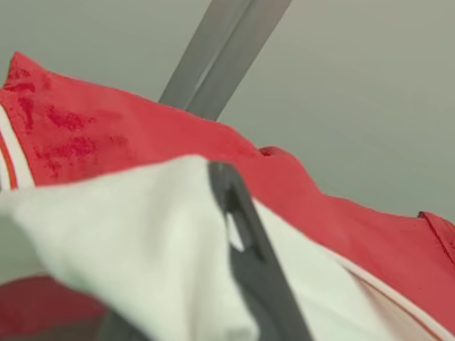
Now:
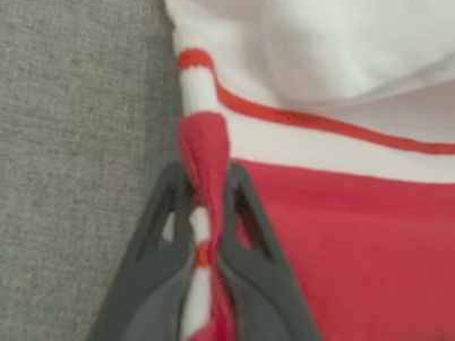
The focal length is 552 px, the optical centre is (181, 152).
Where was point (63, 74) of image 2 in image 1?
out of view
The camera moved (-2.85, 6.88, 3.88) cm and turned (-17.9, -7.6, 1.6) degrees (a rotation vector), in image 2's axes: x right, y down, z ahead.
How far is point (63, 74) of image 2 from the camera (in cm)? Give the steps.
In image 1: out of view, so can't triangulate
Depth ≈ 13.0 cm
